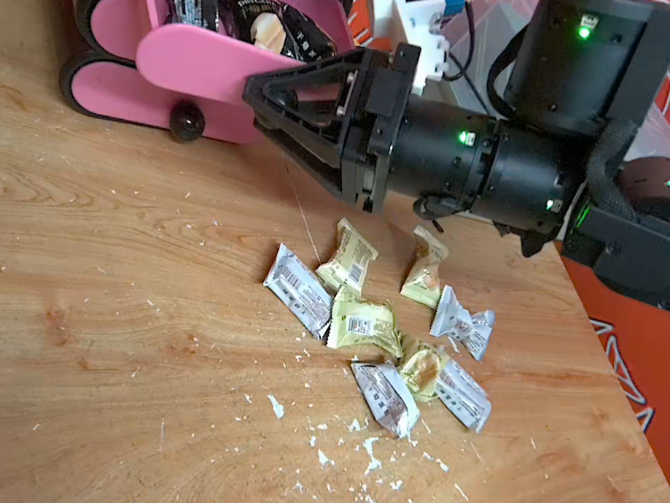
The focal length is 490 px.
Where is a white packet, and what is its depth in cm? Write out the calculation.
Position in the image: (293, 282)
Edge pixels: (273, 263), (330, 321)
Size in pixels = sqrt((330 - 273)^2 + (321 - 263)^2) = 81 px
Actual size ≈ 6.8 cm
Distance from the camera = focal length * actual size / size in pixels = 490 * 6.8 / 81 = 41.1 cm
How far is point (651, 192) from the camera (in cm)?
25.5
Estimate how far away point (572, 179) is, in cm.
26.7
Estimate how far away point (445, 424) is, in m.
0.48
